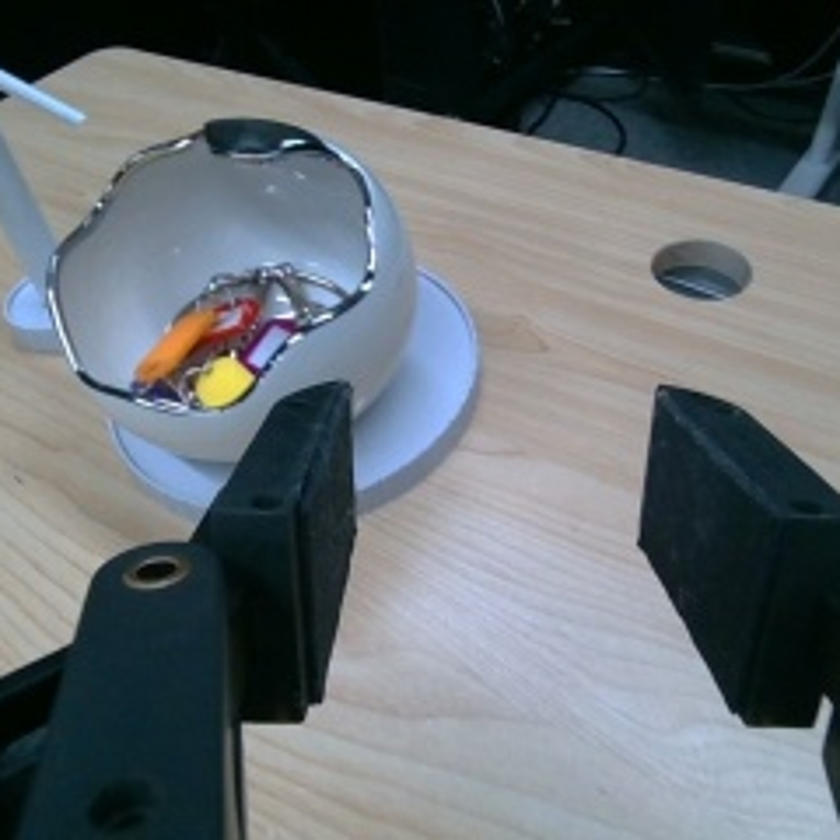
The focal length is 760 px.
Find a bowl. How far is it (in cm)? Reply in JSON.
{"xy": [232, 278], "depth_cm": 34.5}
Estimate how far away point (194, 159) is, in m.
0.308
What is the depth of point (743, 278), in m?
0.395
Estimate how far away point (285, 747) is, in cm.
24.7
